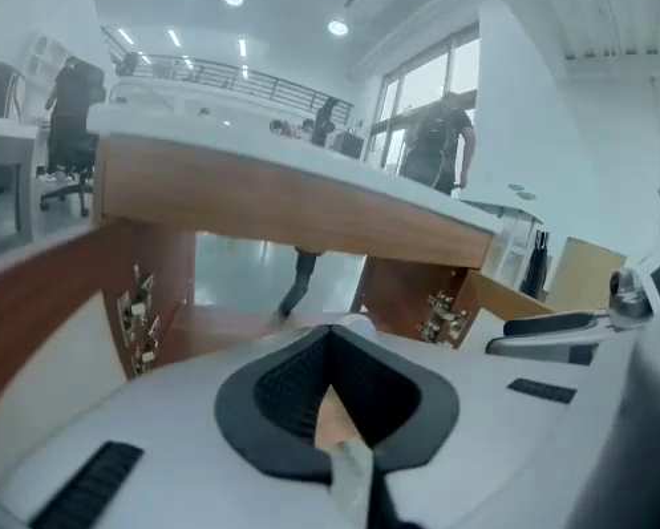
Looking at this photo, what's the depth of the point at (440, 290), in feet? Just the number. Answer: 1.4
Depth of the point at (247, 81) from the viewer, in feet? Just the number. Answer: 12.9
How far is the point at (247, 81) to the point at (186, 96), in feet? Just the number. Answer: 5.8
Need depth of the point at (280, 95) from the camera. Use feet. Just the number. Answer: 14.5
